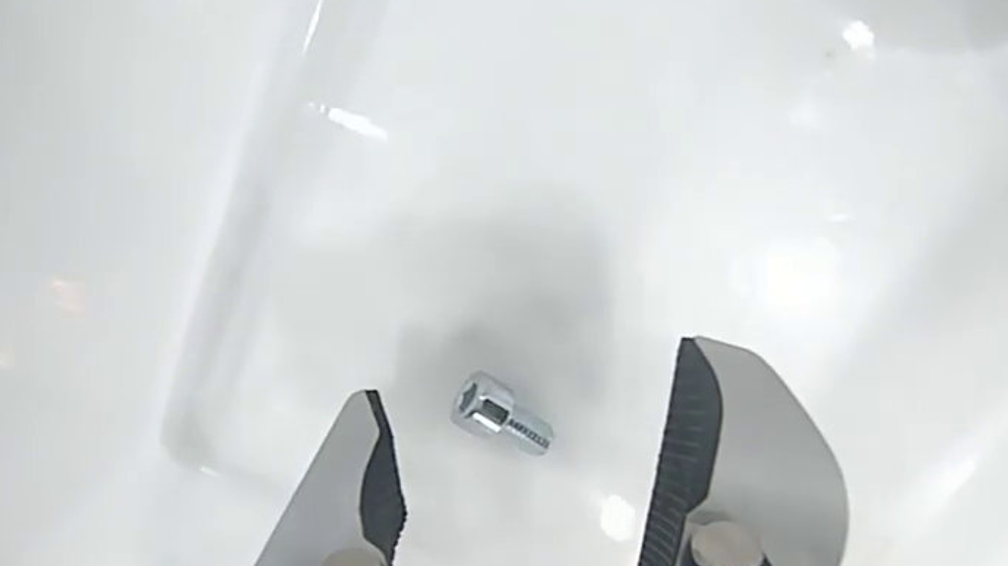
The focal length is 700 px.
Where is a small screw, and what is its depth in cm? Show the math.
Pixel: (489, 411)
Opposite edges: (459, 395), (551, 435)
Span in the image = sqrt((551 - 459)^2 + (435 - 395)^2) = 100 px
Real span: about 2.2 cm
Depth = focal length * real span / span in the image = 700 * 2.2 / 100 = 15.4 cm
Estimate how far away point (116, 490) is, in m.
0.159
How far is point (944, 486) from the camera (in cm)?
16.8
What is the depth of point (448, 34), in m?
0.124
